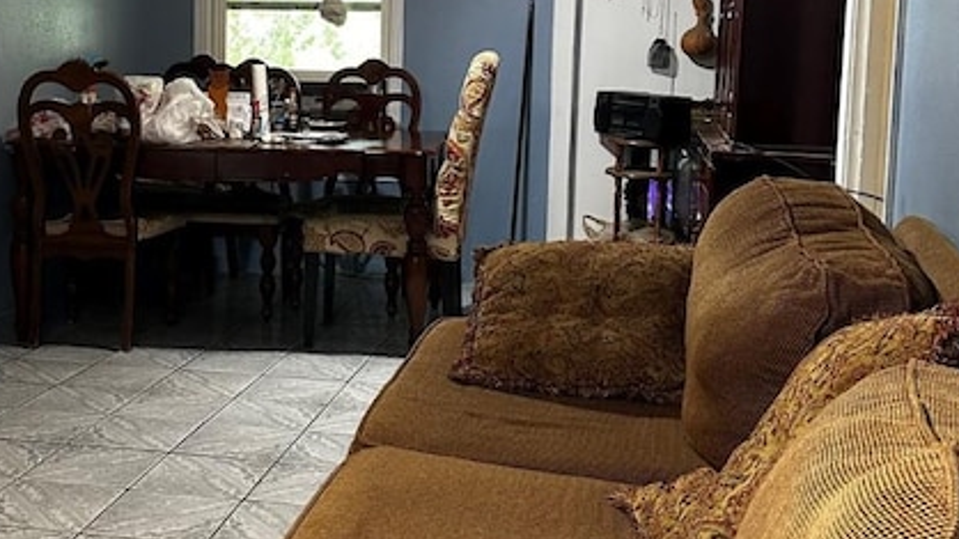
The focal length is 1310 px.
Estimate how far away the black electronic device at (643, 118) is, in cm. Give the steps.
Edges: (593, 117), (692, 126)
Real size ≈ 39.4 cm
Size in pixels = √((692 − 593)² + (126 − 117)²) = 99 px
Depth = focal length × real size ÷ size in pixels = 1310 × 39.4 ÷ 99 = 521.4 cm
